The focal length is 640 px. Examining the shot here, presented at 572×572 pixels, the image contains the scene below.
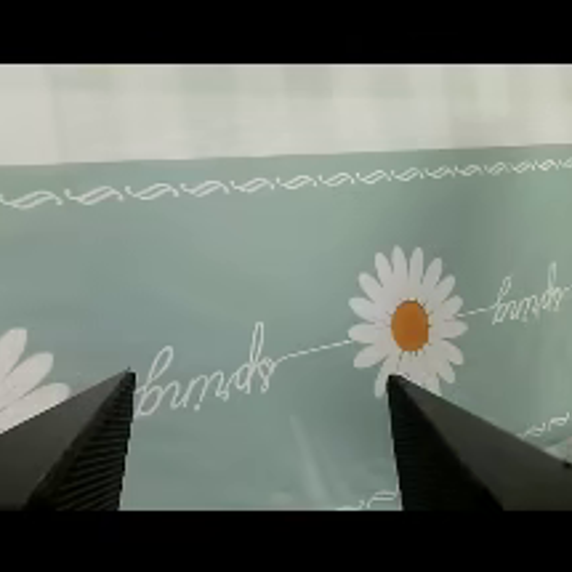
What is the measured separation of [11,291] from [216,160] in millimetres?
146

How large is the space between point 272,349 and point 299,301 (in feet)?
0.124

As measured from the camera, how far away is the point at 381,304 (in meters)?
0.462

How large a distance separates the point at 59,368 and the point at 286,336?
5.68 inches

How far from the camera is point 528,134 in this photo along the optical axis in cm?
57.3

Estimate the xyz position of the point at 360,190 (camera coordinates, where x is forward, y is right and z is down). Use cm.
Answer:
(46.0, 5.3, -6.9)

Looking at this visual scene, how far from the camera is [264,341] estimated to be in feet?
1.329

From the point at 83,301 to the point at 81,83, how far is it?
12.2 cm

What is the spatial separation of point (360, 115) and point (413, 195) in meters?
0.073

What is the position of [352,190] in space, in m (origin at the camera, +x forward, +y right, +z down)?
(0.456, 0.047, -0.068)

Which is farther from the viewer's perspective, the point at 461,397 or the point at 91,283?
the point at 461,397

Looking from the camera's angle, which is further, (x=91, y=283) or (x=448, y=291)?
(x=448, y=291)

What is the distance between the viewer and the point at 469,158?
0.527 metres

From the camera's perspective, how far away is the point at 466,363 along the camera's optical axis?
50.6 cm

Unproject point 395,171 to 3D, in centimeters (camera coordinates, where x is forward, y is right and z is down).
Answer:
(48.0, 8.1, -8.5)

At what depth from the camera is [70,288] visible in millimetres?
341

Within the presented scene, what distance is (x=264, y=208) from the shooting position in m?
0.414

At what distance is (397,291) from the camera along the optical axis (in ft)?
1.546

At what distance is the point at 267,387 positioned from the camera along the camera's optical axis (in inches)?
15.87

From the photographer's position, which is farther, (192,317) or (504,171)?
(504,171)

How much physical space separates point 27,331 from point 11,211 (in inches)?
2.46
